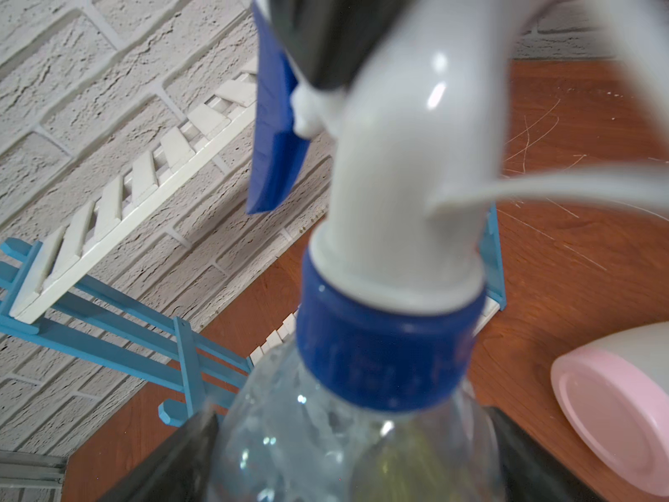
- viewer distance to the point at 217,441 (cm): 7.9
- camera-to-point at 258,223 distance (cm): 54.8
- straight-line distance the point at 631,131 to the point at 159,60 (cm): 61.0
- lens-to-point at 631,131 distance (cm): 33.8
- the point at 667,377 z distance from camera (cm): 15.3
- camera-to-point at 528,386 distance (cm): 25.2
